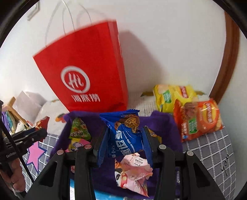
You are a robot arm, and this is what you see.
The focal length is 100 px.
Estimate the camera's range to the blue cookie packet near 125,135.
0.100 m.
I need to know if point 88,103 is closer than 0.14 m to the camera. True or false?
False.
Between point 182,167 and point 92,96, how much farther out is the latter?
0.194 m.
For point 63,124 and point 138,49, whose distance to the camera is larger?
Point 63,124.
